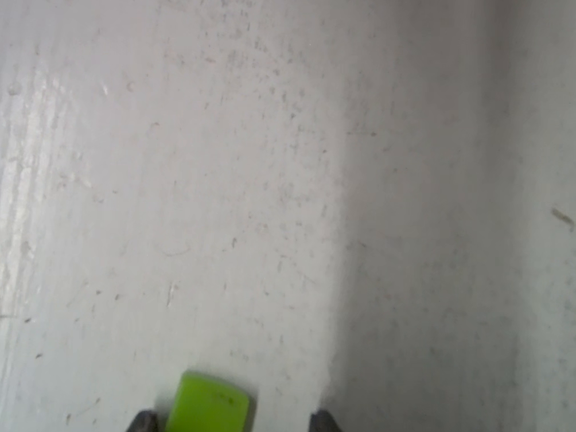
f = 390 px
The camera sees the white tabletop near [105, 140] at a depth of 0.102 m.
The camera sees point [269, 339] at a depth of 0.106 m.
The camera sees point [139, 225] at a depth of 0.101 m.
